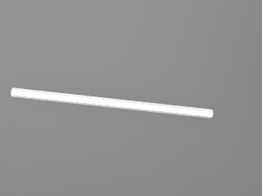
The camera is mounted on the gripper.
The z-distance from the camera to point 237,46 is 0.168 m.
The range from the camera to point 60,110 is 0.161 m.
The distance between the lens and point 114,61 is 0.162 m.
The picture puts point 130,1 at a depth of 0.161 m.
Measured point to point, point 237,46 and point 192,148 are 0.039 m apart.
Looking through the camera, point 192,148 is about 0.169 m away.
